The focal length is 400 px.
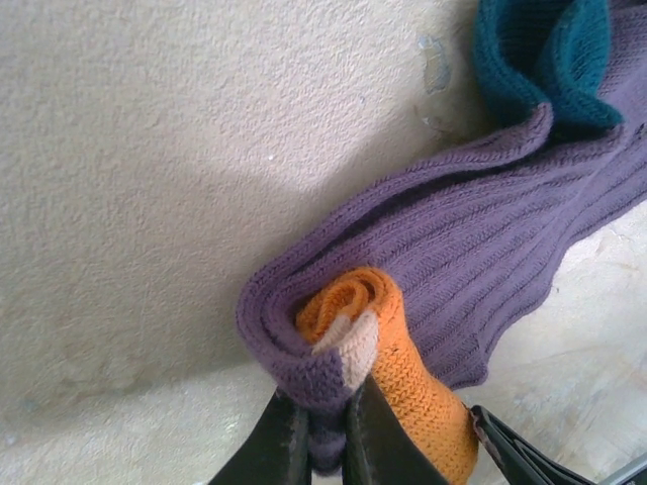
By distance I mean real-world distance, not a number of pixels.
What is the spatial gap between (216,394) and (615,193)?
0.501 feet

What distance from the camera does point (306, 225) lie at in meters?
0.096

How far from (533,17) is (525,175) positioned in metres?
0.041

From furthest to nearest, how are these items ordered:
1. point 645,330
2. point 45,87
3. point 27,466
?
1. point 645,330
2. point 27,466
3. point 45,87

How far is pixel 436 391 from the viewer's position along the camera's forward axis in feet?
0.343

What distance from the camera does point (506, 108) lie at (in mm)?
101

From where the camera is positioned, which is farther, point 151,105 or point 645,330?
point 645,330

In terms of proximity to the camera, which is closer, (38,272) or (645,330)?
(38,272)

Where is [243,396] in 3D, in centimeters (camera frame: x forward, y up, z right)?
(10.5, -4.2, -2.0)

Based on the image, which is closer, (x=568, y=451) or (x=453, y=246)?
(x=453, y=246)

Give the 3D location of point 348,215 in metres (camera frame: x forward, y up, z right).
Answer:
(0.094, 0.006, 0.007)

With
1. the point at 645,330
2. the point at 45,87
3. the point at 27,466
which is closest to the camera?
the point at 45,87

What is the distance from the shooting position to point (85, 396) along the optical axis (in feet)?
0.277

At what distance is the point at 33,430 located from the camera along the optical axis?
8.2 cm

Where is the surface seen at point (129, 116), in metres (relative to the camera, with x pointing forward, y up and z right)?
(0.070, 0.022, -0.034)

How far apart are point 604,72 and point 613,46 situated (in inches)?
0.48

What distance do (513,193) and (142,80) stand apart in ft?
0.296

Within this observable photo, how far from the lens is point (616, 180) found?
14.1 centimetres

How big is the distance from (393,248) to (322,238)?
19 millimetres

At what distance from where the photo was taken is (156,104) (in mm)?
72

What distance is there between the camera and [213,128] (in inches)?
3.07

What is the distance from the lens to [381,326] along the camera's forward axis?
84mm
